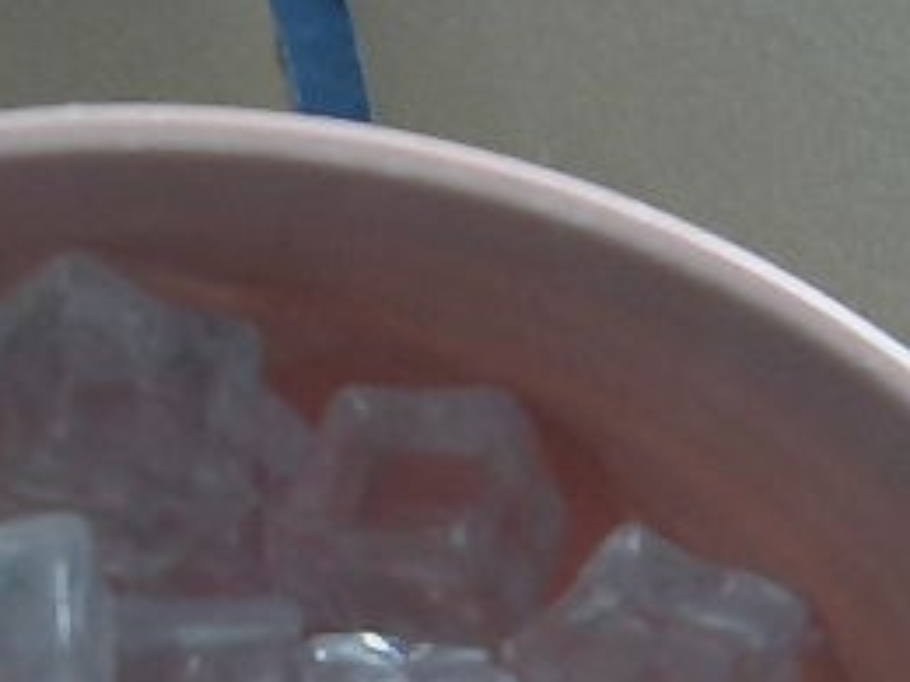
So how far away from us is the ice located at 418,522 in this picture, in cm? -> That's 17 cm.
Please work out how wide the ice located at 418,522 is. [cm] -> I'd put it at 3 cm.
